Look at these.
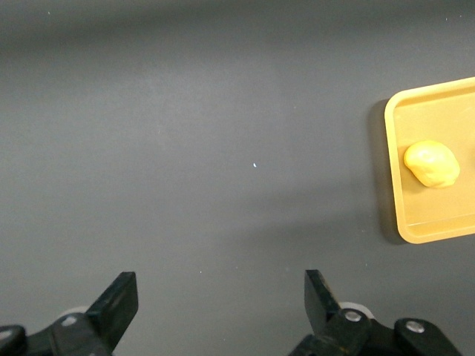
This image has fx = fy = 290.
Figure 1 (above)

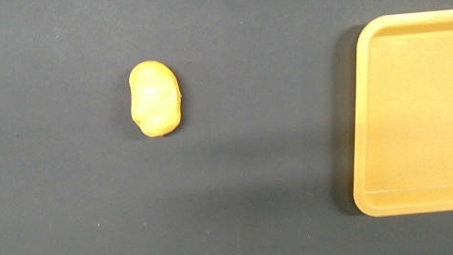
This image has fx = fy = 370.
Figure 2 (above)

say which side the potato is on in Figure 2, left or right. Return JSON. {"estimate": "left"}
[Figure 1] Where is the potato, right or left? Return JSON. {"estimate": "right"}
